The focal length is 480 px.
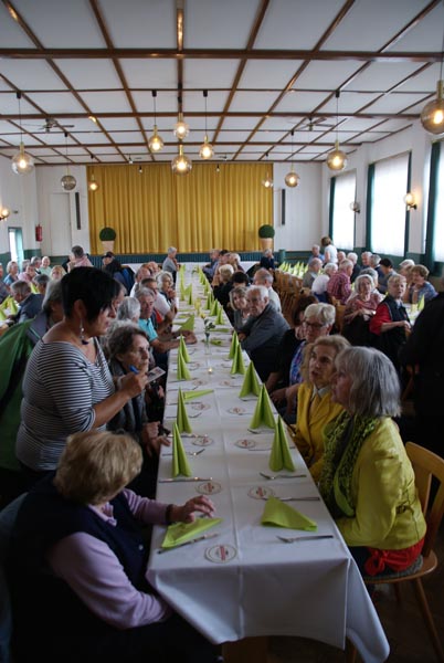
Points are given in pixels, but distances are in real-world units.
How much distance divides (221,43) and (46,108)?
4022mm

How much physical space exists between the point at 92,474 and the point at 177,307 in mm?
5081

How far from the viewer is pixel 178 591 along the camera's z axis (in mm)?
1357

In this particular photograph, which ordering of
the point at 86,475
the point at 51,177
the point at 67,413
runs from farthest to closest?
the point at 51,177, the point at 67,413, the point at 86,475

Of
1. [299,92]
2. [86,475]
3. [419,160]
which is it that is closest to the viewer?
[86,475]

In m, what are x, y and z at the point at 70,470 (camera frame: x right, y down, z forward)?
(-0.41, 0.37, 1.29)

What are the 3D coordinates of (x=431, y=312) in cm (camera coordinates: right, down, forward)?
(133, -12, 306)

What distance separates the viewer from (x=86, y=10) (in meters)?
4.34

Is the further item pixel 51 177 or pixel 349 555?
pixel 51 177

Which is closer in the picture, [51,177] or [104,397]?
[104,397]

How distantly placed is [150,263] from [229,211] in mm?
8075

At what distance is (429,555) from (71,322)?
65.8 inches

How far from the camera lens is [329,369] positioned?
7.37 feet

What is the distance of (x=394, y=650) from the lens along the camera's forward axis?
194cm

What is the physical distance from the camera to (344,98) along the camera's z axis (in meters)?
7.59

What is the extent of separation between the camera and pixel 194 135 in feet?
34.5

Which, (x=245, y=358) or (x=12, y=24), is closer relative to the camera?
(x=245, y=358)

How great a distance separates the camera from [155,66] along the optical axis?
594 centimetres

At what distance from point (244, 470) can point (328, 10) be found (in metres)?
4.40

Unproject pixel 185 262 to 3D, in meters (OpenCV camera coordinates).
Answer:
(-1.15, -2.14, 14.89)

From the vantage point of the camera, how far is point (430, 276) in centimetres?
891

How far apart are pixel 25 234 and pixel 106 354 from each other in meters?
12.6

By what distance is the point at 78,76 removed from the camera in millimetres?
6289
